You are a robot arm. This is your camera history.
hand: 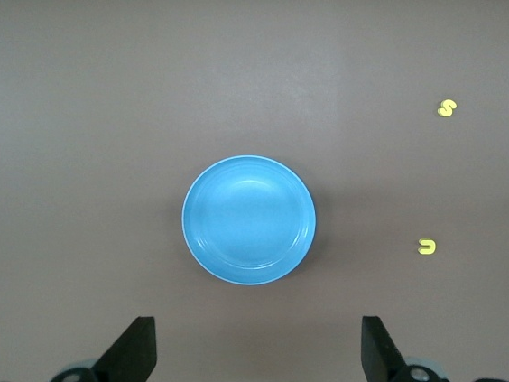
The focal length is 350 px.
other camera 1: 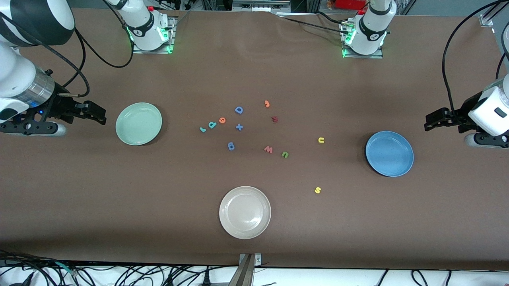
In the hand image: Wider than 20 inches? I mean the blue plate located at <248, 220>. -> No.
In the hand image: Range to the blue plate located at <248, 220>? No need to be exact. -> About 21 inches.
